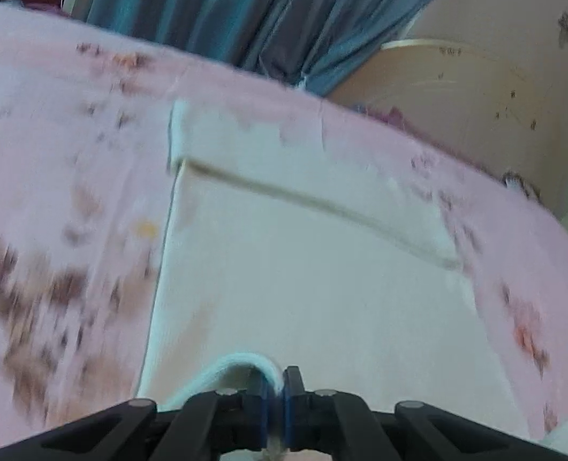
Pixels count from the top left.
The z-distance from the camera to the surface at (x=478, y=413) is 30.2 centimeters.
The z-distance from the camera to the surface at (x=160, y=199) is 33.5 centimeters.
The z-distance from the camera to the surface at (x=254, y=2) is 147.6 centimeters.
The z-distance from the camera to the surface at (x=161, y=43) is 155.4 centimeters.
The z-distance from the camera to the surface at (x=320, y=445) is 10.0 centimeters.
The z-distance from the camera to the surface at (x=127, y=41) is 58.6 centimeters.
